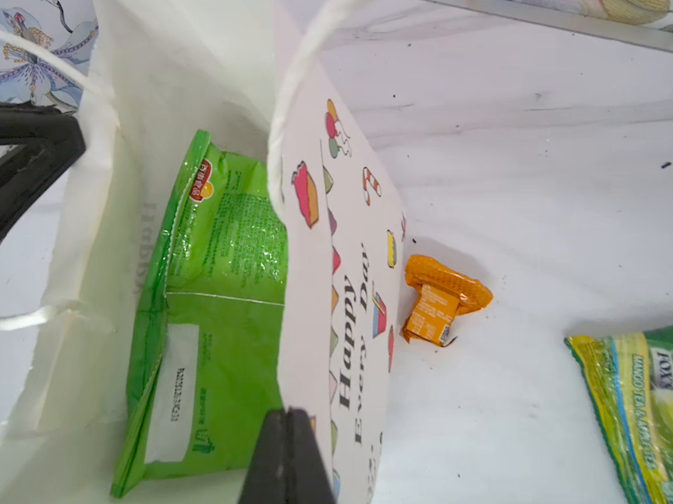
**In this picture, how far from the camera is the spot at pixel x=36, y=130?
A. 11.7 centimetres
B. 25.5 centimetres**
A

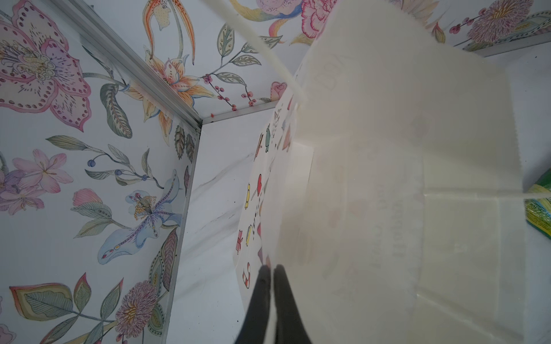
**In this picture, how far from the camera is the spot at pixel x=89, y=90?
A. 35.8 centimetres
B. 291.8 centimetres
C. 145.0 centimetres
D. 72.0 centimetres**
A

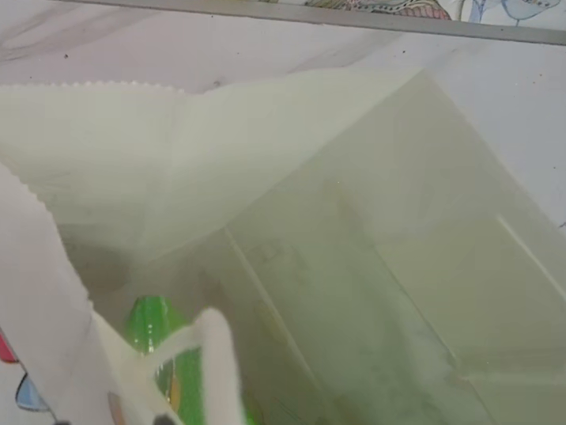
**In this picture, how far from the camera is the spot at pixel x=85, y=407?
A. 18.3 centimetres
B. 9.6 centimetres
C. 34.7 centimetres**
B

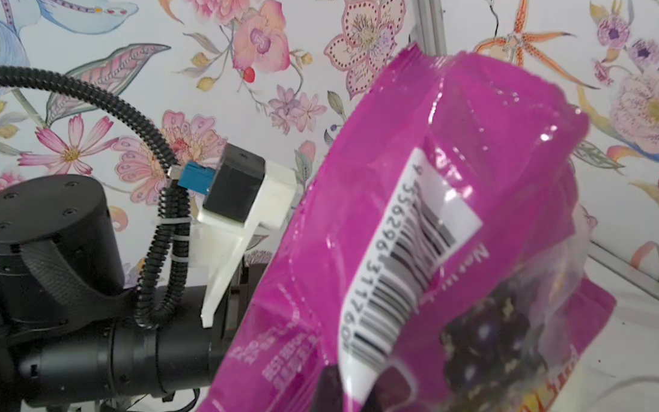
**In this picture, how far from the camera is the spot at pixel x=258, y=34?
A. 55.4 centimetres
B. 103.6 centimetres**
A

